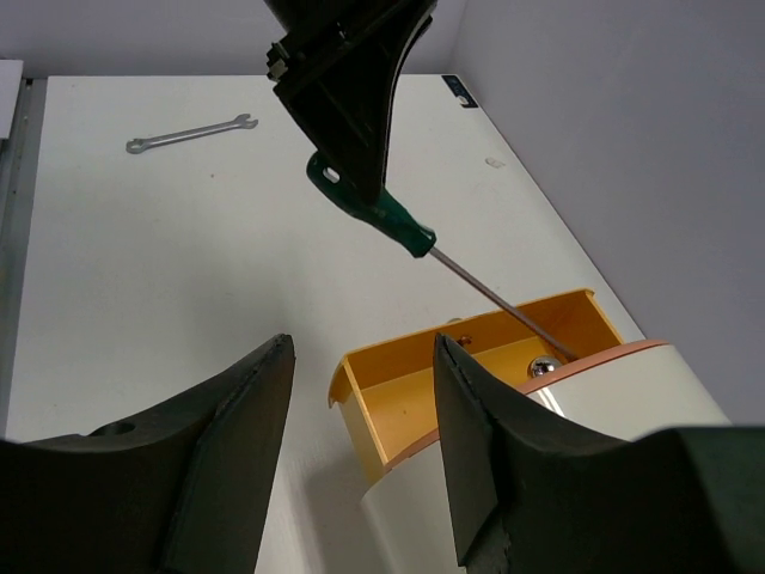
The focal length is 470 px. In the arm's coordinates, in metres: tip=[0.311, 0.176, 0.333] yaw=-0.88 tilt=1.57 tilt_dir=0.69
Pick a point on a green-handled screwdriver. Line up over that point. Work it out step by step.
Green-handled screwdriver: at (386, 215)
Going straight down, the gripper lands at: (296, 546)
Gap right in the image ≈ 0.024 m
Gap up in the image ≈ 0.150 m
Image right, in the arm's axes = (cos(yaw), sin(yaw)) = (cos(-0.88), sin(-0.88)) = (0.637, -0.771)
Image up, in the arm's axes = (-sin(yaw), cos(yaw)) = (0.771, 0.637)
Move = gap right × image right + gap up × image up = 0.024 × (0.637, -0.771) + 0.150 × (0.771, 0.637) = (0.131, 0.077) m
Target = tip + move = (0.311, 0.176) + (0.131, 0.077) = (0.442, 0.253) m
Length of the move = √(0.131² + 0.077²) = 0.152 m
Lined up before the move (within 0.02 m)? 0.152 ≥ 0.02, so no
